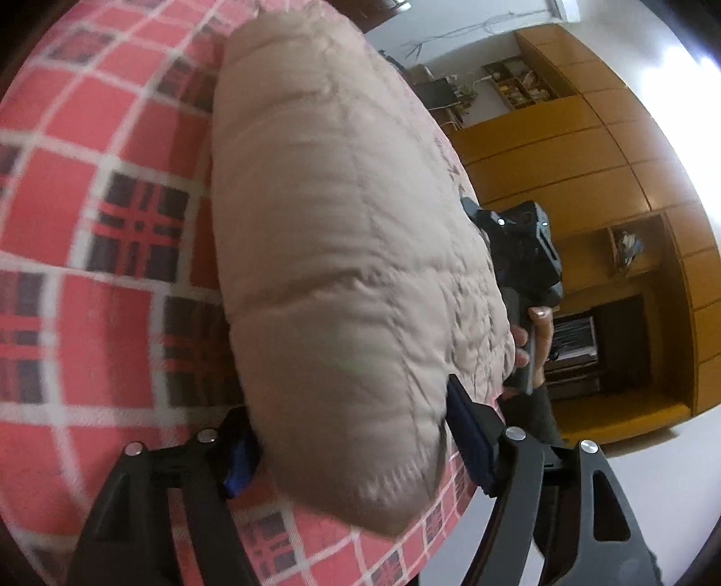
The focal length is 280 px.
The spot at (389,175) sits 3.4 in from the camera.
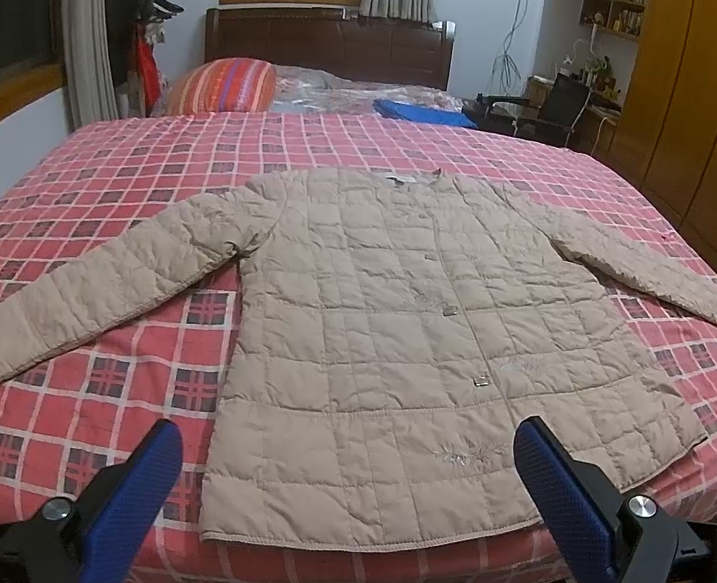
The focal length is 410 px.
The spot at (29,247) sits 17.9 in from the camera.
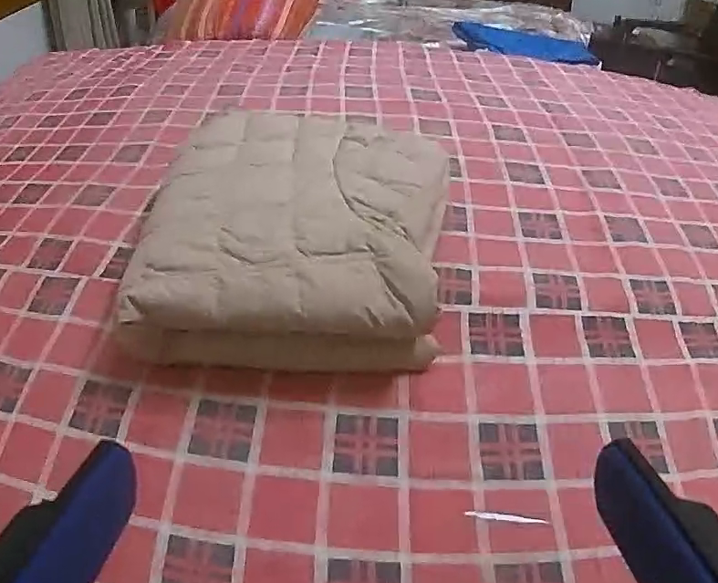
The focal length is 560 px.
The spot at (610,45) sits 90.1 in from the camera.
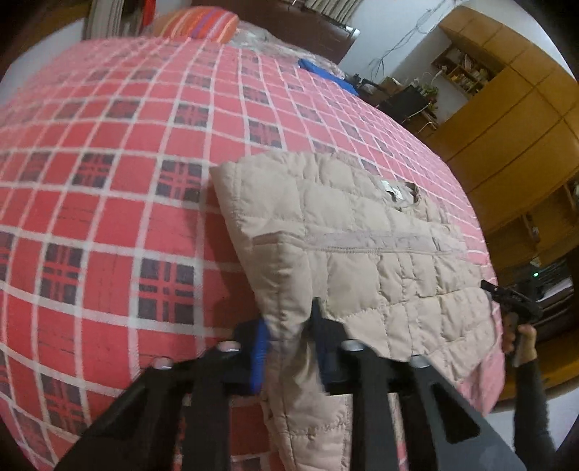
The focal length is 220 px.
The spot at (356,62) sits 73.6 in from the camera.
